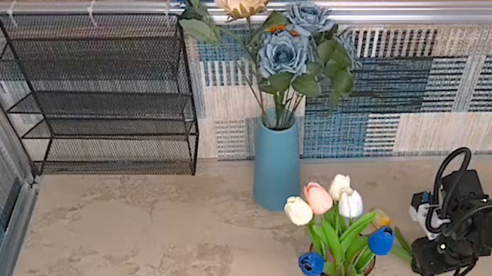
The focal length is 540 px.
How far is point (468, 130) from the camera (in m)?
1.246
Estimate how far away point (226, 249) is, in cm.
108.6
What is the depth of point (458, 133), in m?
1.249
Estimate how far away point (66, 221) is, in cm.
113.4
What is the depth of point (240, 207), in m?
1.154
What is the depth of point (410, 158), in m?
1.280
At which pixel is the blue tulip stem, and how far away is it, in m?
(313, 264), 0.714 m
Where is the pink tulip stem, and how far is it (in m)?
(319, 197), 0.771 m
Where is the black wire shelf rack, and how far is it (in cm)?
(86, 93), 113.0 cm
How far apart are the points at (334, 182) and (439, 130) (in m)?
0.539
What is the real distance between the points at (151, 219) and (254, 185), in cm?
23.0
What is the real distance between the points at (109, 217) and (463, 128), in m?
0.813
